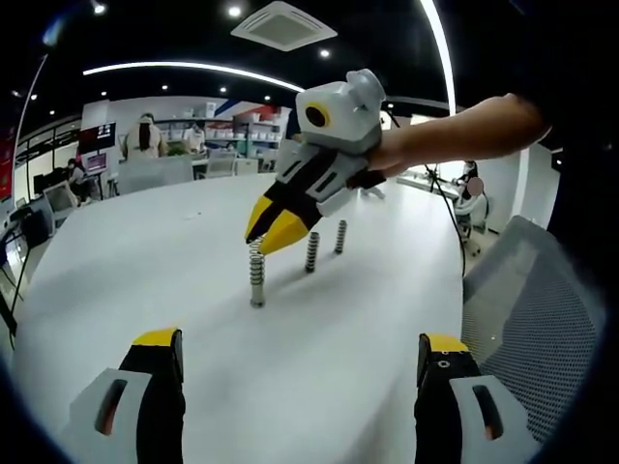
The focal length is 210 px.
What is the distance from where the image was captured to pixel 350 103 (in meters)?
0.14

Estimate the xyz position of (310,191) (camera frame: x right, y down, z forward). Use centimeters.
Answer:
(0.4, -4.4, 18.1)

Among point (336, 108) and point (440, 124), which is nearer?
point (336, 108)

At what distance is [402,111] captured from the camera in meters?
4.02

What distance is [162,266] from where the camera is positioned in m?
0.25

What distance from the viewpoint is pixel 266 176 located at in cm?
118.2

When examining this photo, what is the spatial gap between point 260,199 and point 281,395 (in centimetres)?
18.1

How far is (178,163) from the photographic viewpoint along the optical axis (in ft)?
3.19

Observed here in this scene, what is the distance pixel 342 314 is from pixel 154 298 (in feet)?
0.75

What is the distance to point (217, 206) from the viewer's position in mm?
548

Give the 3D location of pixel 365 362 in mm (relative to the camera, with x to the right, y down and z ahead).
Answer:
(53, 111, 156)

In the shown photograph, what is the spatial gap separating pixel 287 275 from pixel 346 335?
0.402ft

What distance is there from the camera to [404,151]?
19.4cm

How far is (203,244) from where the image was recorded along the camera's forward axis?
1.094 feet

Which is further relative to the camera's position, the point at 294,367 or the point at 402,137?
the point at 402,137

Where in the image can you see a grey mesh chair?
[527,291]

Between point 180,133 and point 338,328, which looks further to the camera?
point 180,133

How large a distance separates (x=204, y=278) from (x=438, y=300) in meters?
0.33
